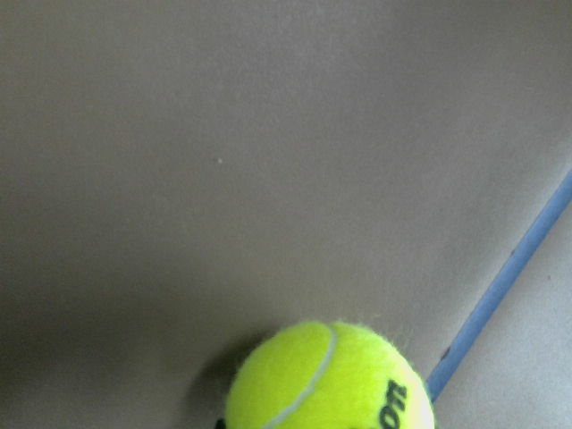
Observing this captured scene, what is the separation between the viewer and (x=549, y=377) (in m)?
0.204

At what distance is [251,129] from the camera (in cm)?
15.2

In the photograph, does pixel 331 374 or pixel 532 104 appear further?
pixel 532 104

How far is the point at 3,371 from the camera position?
5.45 inches

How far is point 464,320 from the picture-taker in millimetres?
187

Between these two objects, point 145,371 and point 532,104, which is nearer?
point 145,371

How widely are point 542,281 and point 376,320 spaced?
3.43 inches

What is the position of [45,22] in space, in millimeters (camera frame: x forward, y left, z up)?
(130, 77, 60)

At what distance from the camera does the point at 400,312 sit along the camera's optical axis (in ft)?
0.581

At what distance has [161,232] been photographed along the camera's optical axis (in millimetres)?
147

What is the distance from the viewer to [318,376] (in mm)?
126

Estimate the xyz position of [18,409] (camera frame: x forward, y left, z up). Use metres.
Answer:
(0.141, 0.092, -0.068)

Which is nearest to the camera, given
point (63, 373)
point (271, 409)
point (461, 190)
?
point (271, 409)

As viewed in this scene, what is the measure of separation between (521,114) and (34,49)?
0.629 feet

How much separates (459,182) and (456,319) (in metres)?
0.061

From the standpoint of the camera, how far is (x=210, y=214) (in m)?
0.151

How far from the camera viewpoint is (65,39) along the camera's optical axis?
5.21 inches

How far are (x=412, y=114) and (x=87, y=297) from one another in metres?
0.141

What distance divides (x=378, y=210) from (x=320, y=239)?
0.090 ft

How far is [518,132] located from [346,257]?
0.318 ft

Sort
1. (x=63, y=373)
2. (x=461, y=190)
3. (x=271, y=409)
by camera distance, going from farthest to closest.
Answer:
1. (x=461, y=190)
2. (x=63, y=373)
3. (x=271, y=409)

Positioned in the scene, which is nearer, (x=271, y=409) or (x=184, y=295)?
(x=271, y=409)

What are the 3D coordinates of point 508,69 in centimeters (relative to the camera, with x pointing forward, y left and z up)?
(17.8, -9.6, 6.2)
